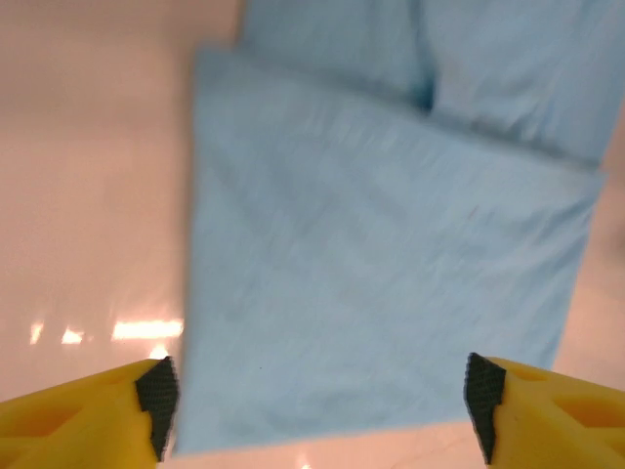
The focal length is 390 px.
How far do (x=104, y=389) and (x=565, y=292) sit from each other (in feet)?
1.05

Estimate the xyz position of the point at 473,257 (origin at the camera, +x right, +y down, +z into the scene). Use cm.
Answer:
(10.4, 1.5, 24.9)

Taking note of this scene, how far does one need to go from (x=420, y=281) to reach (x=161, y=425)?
7.27 inches

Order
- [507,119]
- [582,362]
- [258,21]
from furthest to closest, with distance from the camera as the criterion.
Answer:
1. [582,362]
2. [507,119]
3. [258,21]

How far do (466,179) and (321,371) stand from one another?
0.479 ft

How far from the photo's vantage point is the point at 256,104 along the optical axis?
0.18 meters

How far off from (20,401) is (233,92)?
142mm

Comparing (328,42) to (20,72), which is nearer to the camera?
(20,72)

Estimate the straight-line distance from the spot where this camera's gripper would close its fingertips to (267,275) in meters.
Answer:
0.11

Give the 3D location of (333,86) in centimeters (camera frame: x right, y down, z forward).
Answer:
(1.0, -7.3, 18.9)

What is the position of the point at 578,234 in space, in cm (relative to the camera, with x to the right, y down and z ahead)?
(19.6, 0.1, 28.0)

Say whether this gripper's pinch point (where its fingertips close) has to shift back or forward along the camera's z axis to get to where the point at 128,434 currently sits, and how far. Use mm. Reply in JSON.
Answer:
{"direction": "back", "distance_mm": 21}

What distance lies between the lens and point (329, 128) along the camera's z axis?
7.63 inches

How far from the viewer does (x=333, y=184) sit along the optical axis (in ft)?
0.67

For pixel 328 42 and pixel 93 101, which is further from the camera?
pixel 328 42

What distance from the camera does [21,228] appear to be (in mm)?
160

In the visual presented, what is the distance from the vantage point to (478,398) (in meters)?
0.09

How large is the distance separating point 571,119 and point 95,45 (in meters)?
0.27

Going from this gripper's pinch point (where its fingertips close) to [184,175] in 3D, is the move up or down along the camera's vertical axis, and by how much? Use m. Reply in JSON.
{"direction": "up", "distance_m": 0.062}

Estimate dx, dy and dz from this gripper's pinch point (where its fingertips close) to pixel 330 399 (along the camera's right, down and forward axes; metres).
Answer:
(0.010, 0.069, 0.148)

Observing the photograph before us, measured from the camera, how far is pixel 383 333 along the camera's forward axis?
242 millimetres

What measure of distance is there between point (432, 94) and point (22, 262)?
0.703ft

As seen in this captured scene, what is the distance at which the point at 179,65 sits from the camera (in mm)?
164

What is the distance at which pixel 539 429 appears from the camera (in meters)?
0.06

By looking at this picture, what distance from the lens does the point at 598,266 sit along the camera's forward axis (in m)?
0.30

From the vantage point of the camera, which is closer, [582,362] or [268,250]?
[268,250]

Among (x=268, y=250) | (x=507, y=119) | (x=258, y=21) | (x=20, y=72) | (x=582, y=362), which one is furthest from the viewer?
(x=582, y=362)
